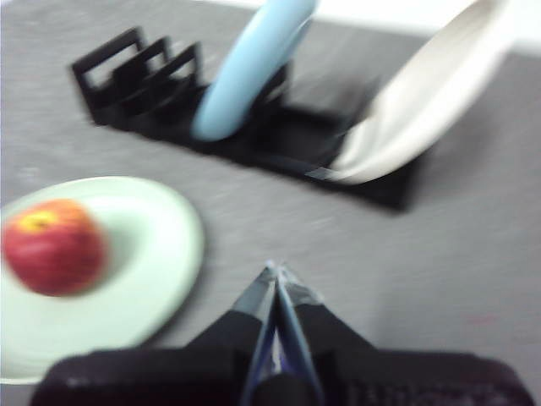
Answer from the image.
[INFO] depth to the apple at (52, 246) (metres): 0.268
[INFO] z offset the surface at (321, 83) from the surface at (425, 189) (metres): 0.152
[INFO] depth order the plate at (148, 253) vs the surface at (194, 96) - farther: surface at (194, 96)
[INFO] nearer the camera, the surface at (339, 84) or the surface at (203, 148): surface at (203, 148)
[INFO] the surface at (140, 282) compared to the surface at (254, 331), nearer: surface at (254, 331)
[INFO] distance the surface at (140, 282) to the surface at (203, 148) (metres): 0.172
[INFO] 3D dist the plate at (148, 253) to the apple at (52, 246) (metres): 0.086
